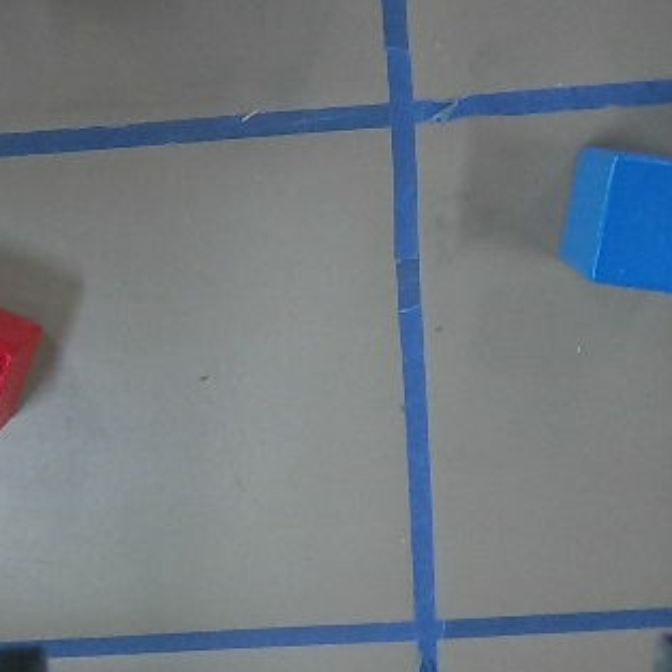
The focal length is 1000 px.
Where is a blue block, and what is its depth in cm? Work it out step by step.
Location: (649, 219)
Endpoints: (641, 287), (662, 158)
Span in pixels = √((662 - 641)² + (287 - 158)²) = 131 px
True span ≈ 4.8 cm
Distance = focal length · true span / span in pixels = 1000 · 4.8 / 131 = 36.6 cm
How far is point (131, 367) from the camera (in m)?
0.444
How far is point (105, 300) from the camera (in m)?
0.438
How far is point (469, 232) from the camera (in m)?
0.425
